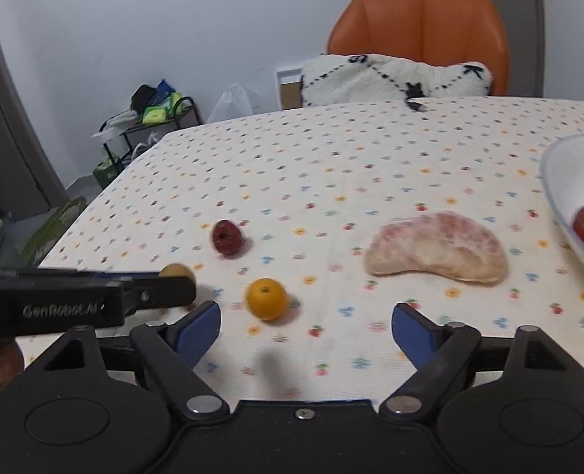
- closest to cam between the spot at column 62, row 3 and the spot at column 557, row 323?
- the spot at column 557, row 323
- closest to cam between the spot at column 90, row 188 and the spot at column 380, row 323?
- the spot at column 380, row 323
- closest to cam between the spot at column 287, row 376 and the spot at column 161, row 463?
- the spot at column 161, row 463
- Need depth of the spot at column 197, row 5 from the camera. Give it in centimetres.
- 140.0 centimetres
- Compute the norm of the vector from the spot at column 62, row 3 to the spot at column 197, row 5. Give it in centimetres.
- 103.7 centimetres
